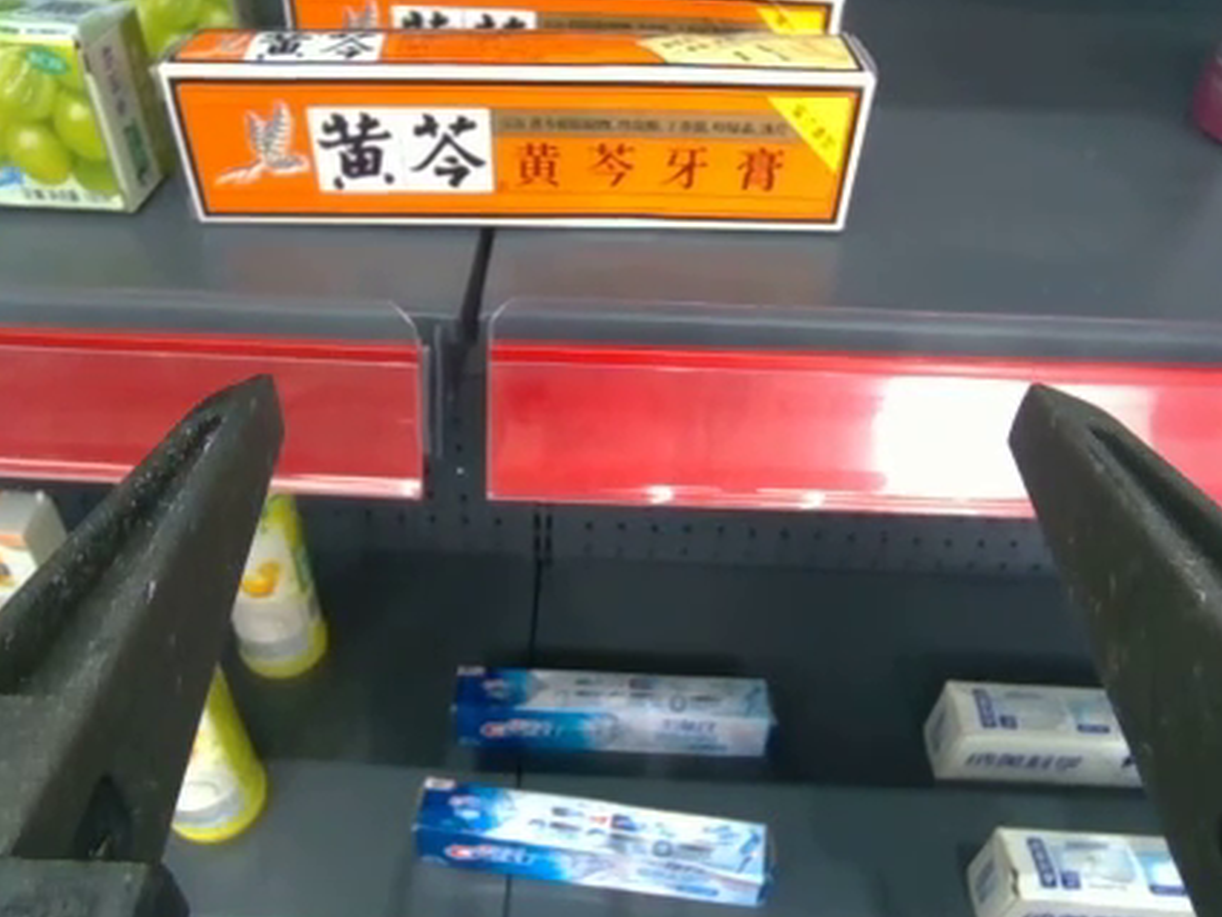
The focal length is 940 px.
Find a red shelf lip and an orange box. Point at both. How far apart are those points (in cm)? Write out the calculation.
Red shelf lip: pixel (677, 426), depth ≈ 24.6 cm
Orange box: pixel (346, 125), depth ≈ 25.6 cm
Gap in the image plane ≈ 12.2 cm
Depth gap = 25.6 - 24.6 = 1.0 cm
Straight-line distance = sqrt(gap in the image plane^2 + depth gap^2) = sqrt(12.2^2 + 1.0^2) = 12.2 cm
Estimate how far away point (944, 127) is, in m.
0.34
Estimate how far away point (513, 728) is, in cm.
61.4
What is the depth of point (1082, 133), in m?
0.34
